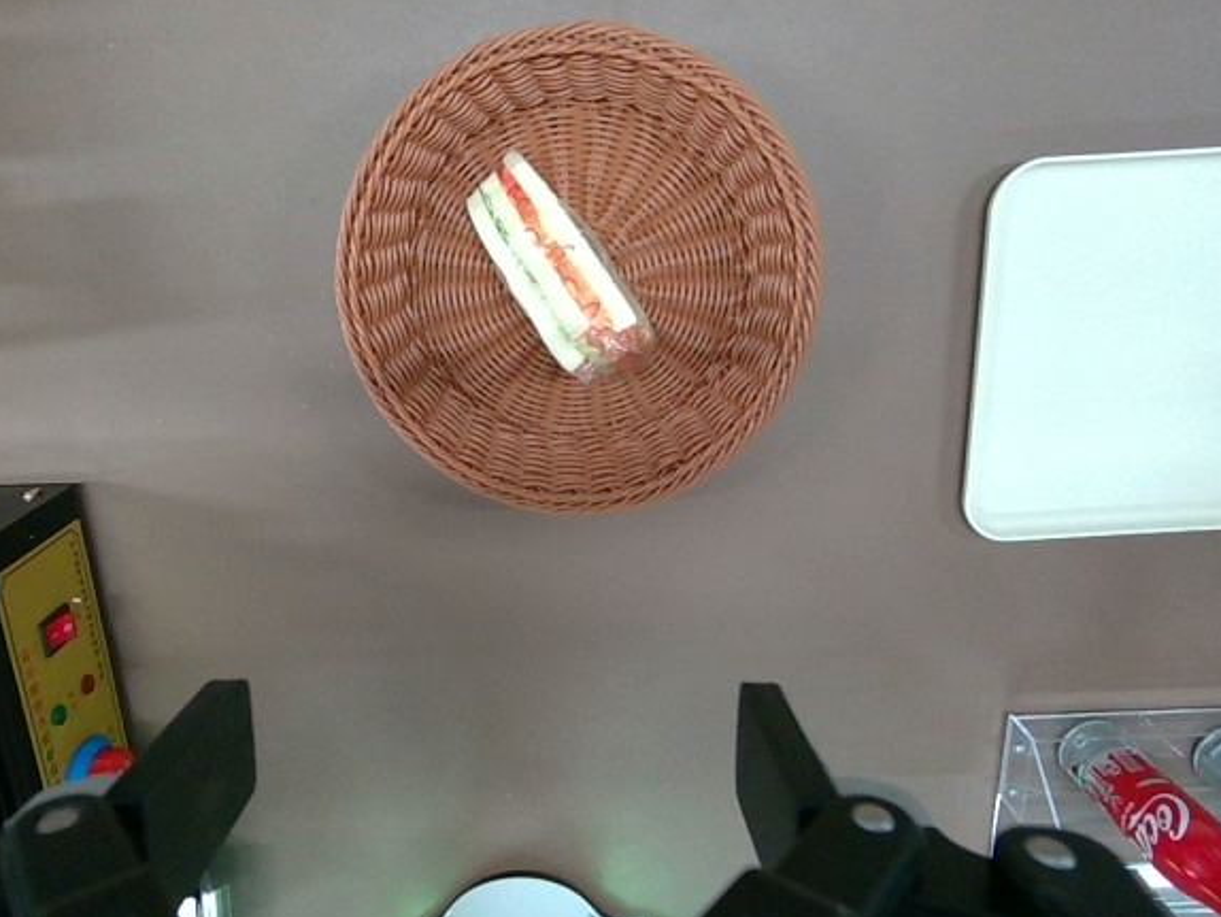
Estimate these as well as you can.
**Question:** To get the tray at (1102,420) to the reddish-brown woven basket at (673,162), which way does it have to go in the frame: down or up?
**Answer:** Up.

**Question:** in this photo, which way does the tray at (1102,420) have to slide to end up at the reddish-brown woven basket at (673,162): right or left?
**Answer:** Left.

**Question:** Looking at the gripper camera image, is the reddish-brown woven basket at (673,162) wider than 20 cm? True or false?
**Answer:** True.

